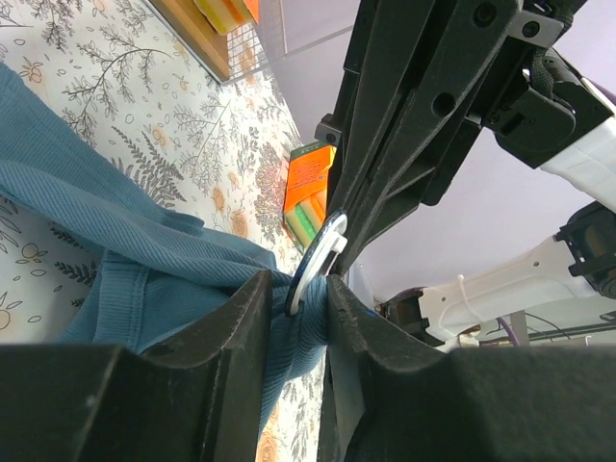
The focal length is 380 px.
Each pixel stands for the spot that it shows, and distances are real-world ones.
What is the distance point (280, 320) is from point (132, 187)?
16.1cm

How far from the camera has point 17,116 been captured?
0.182 m

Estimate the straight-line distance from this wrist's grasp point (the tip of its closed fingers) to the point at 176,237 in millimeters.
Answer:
73

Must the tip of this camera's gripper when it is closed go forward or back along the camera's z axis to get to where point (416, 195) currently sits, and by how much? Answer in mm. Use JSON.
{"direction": "forward", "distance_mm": 49}

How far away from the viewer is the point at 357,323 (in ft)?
0.299

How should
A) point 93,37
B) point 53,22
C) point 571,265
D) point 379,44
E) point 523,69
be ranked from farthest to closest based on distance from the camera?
point 571,265, point 93,37, point 53,22, point 523,69, point 379,44

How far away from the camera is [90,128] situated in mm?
228

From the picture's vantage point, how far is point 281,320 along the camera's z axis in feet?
0.438

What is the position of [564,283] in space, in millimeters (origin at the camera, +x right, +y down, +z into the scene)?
(293, 54, 414)

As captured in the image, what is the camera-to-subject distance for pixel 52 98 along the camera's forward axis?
207 millimetres

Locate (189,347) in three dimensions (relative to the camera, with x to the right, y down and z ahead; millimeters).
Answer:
(-22, 23, 75)

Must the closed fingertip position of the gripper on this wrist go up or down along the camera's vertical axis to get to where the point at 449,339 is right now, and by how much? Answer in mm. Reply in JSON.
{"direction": "down", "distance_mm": 127}

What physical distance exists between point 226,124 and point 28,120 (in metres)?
0.234

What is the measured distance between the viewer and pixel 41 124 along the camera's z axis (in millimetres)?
191

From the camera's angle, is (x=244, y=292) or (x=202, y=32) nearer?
(x=244, y=292)

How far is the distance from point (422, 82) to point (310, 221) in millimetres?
366

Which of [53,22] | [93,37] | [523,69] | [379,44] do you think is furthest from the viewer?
[93,37]

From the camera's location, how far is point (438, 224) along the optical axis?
781 mm

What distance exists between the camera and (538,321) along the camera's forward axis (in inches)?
38.35

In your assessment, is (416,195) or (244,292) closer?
(244,292)

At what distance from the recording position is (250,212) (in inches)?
16.06

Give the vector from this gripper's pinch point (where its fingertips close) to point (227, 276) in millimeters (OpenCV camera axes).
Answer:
(-32, 1, 22)

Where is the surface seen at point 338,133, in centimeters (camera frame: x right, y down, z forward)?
(2.1, -5.6, 21.0)

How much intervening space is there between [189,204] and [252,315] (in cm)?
22.5

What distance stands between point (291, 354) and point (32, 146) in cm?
16.3

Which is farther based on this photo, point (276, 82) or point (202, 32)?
point (276, 82)

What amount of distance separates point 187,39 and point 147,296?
278 millimetres
